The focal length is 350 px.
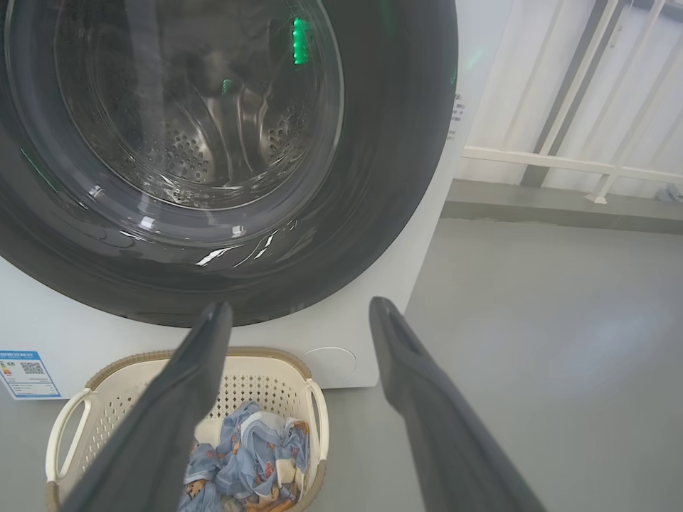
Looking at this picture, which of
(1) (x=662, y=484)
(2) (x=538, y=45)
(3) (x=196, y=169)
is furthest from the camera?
(2) (x=538, y=45)

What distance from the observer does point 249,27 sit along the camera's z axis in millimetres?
295

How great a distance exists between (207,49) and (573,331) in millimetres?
917

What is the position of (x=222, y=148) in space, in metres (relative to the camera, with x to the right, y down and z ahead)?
(-0.128, -0.115, 0.365)

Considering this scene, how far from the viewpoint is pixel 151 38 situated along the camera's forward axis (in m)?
0.288

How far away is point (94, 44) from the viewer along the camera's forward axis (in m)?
0.279

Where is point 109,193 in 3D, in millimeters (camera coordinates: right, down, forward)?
(-242, -66, 346)

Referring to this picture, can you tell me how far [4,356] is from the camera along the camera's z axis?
1.342 feet

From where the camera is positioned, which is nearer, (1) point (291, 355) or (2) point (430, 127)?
(2) point (430, 127)

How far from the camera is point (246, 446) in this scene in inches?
15.28

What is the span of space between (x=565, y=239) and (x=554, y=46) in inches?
24.94

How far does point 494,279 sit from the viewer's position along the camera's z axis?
983 millimetres

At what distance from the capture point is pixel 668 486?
565 mm

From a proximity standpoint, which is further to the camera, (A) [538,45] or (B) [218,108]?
(A) [538,45]

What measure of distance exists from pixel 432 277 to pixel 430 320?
0.172 m

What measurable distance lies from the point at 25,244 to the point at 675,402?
1.068 m

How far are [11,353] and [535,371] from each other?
0.859 m

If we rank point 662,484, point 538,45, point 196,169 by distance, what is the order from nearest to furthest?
point 196,169, point 662,484, point 538,45

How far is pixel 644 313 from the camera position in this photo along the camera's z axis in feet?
3.124

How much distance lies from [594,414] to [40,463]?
2.844 ft

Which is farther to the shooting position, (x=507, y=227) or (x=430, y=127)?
(x=507, y=227)

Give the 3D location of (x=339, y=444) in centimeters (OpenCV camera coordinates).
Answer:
(-0.5, 27.6, 52.5)

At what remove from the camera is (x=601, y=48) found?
1124 millimetres
